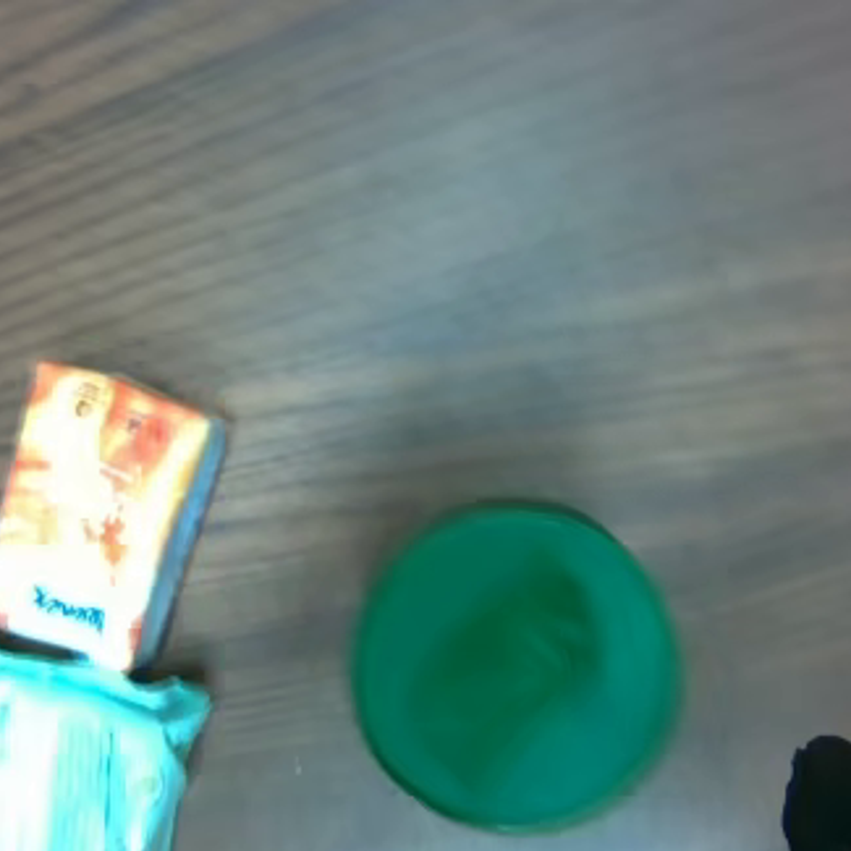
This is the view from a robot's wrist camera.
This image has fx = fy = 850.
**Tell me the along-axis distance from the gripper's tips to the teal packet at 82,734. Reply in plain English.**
Looking down the gripper's axis, the fingertips are behind the teal packet at 82,734 by 0.110 meters.

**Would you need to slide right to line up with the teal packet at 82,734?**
nope

